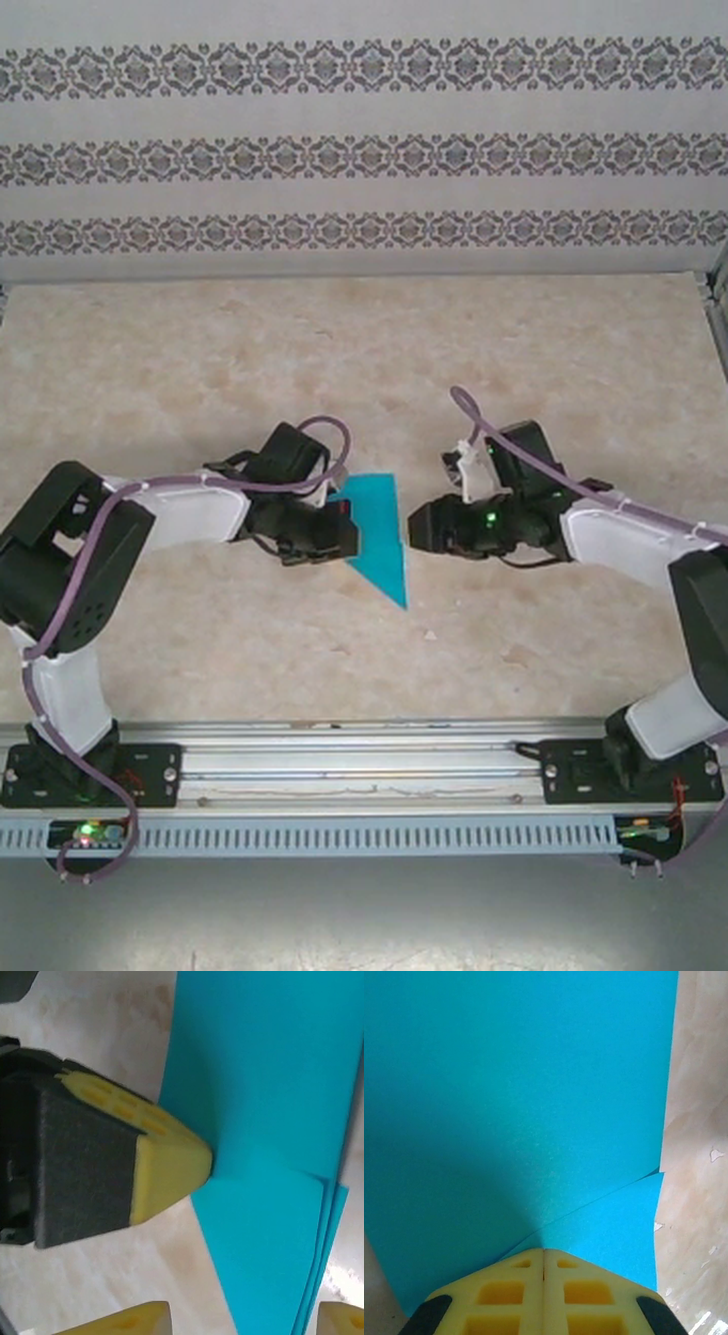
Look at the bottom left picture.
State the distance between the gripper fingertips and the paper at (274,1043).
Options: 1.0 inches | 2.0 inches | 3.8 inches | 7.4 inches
3.8 inches
